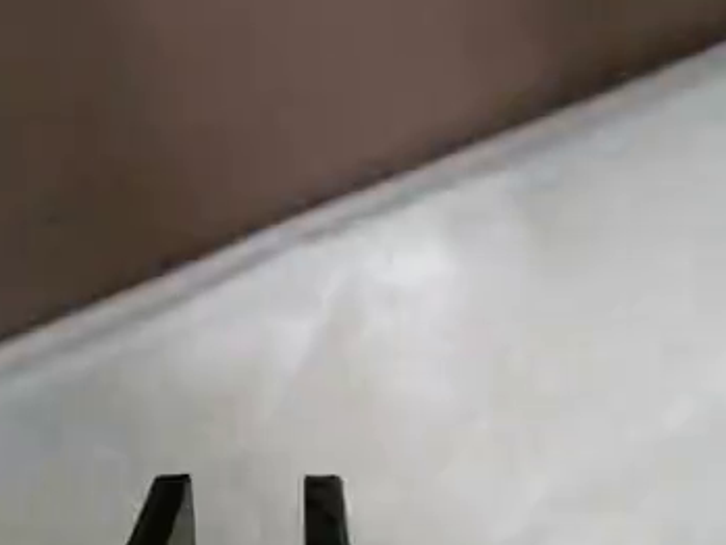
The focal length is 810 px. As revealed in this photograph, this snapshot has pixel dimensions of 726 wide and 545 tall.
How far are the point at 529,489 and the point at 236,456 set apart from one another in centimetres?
10.5

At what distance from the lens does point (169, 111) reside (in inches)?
10.93

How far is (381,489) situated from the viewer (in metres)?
0.289

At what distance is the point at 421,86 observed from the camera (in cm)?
25.4

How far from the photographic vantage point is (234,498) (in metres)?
0.306

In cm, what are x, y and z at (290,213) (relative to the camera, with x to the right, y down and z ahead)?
(-2.6, -2.1, 27.7)

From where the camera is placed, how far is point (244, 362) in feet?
0.949

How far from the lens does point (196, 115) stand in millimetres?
276

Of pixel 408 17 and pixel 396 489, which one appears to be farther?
pixel 396 489

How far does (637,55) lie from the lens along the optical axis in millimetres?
238

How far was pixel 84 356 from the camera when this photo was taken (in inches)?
11.95

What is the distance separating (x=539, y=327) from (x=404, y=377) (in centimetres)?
4.8

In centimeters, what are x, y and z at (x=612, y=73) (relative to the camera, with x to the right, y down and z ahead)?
(7.3, -5.9, 24.1)

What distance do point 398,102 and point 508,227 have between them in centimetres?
5.3

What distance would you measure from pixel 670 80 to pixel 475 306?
0.291 ft

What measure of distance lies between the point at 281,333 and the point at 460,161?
0.086m

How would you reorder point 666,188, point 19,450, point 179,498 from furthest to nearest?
point 19,450
point 666,188
point 179,498

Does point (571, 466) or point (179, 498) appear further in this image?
point (571, 466)

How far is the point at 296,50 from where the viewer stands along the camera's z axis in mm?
260

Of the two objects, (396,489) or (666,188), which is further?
(396,489)

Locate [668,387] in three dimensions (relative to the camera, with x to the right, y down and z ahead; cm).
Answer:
(9.3, 3.5, 25.6)

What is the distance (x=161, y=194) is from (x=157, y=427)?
0.293 feet

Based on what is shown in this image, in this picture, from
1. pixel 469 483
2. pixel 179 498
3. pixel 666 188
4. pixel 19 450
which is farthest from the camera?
pixel 19 450
